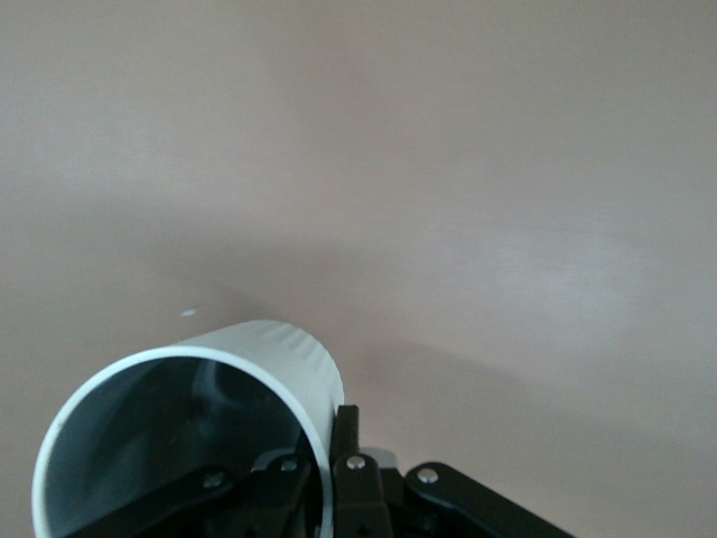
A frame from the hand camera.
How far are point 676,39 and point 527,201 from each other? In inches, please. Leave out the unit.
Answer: 6
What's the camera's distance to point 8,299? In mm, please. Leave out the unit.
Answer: 344
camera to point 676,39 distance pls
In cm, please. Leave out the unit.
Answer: 30
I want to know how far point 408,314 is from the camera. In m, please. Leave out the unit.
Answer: 0.32
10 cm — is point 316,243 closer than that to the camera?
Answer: nope
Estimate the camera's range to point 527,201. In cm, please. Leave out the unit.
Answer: 31
